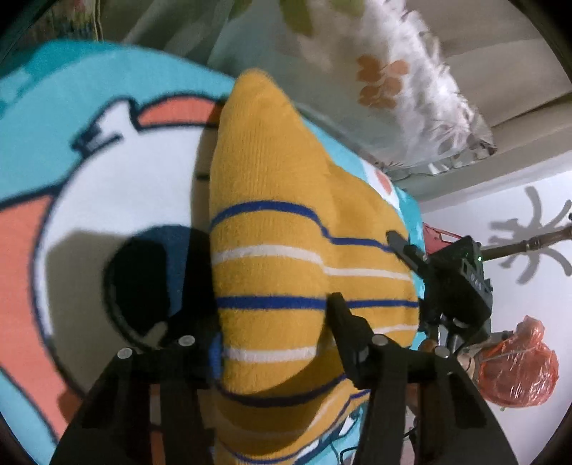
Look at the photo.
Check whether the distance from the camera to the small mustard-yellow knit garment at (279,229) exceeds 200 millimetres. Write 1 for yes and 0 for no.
0
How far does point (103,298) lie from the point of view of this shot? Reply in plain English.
Measured from the camera, point (103,298) is 93 millimetres away.
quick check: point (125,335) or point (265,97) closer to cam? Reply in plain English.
Of point (125,335) and point (265,97), nearest the camera position is point (125,335).
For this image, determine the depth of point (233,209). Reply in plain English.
The image puts point (233,209) at a depth of 115 millimetres.
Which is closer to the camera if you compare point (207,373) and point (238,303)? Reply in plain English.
Of point (207,373) and point (238,303), the camera is closer to point (207,373).
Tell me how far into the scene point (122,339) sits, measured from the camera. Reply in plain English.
Along the camera's viewing axis, point (122,339) is 95 millimetres out.
